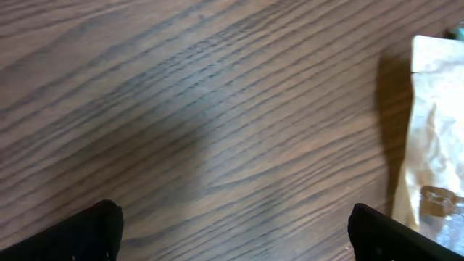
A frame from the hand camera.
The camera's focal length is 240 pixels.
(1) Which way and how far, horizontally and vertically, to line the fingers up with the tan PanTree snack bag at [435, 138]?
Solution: 12.9 centimetres to the right, then 0.3 centimetres up
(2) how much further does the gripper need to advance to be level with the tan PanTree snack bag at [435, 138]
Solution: 6.1 centimetres
